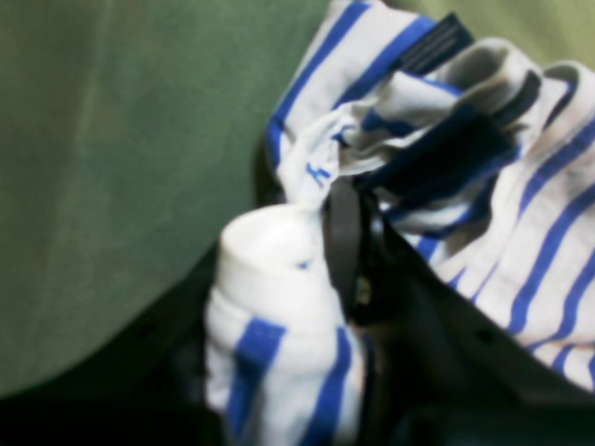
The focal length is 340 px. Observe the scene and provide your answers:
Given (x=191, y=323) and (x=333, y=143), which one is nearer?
(x=191, y=323)

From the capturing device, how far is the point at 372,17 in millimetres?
99

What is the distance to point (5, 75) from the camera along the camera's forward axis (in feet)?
0.310

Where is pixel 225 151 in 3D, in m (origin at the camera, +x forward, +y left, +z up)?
(0.115, 0.024, 0.024)

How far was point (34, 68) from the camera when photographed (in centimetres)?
9.6

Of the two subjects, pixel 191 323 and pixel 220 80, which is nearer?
pixel 191 323

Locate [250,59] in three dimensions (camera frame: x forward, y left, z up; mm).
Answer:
(113, 15, 54)

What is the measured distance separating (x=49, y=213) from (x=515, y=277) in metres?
0.161

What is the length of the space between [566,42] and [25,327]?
0.252 metres

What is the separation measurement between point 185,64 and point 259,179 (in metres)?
0.043

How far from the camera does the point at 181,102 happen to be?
0.357 ft

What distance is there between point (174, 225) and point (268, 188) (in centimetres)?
3.4

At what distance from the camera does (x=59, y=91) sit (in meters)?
0.099

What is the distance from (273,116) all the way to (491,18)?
0.112 metres

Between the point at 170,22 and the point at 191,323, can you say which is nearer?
the point at 191,323

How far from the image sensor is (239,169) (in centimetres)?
11.7

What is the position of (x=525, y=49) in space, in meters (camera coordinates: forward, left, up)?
(0.150, -0.106, 0.080)

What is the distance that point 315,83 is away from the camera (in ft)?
0.331

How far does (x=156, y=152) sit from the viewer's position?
109 mm

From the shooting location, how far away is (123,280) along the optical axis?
11.2 centimetres
